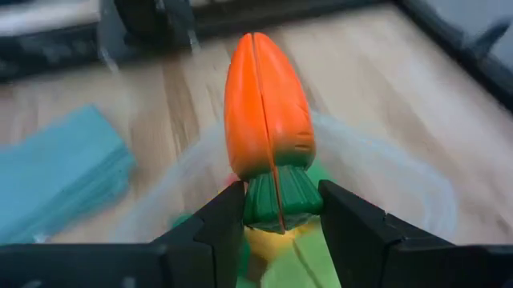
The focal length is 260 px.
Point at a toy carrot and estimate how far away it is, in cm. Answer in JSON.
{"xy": [268, 123], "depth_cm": 9.6}
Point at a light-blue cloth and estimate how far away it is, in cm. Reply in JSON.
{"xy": [65, 170], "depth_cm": 23.7}
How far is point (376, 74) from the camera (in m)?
0.325
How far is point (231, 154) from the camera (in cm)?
10.5
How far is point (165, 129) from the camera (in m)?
0.283
